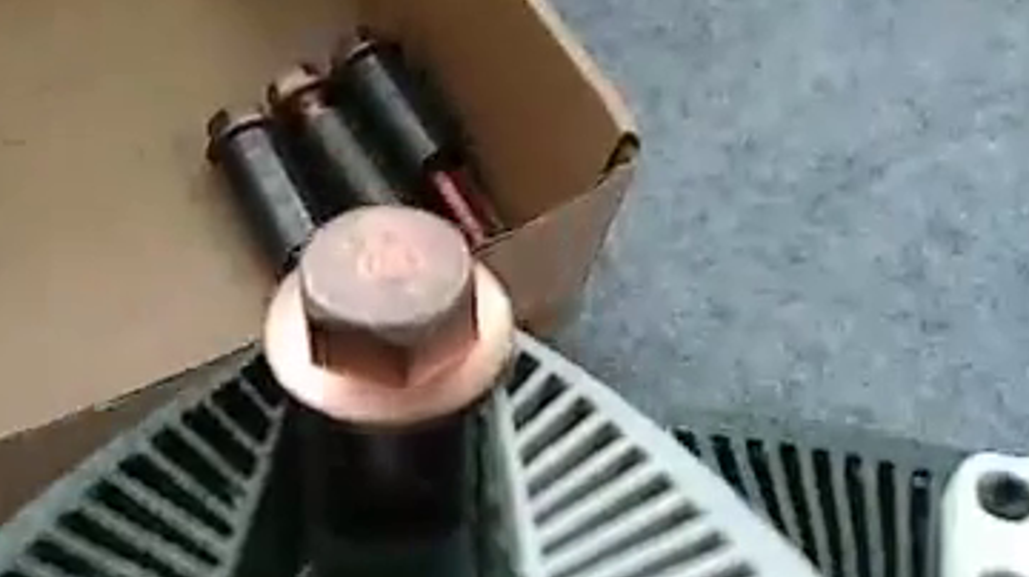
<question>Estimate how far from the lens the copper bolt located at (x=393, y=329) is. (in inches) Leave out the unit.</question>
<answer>4.2</answer>
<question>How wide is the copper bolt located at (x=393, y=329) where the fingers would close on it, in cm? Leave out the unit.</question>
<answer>2.0</answer>
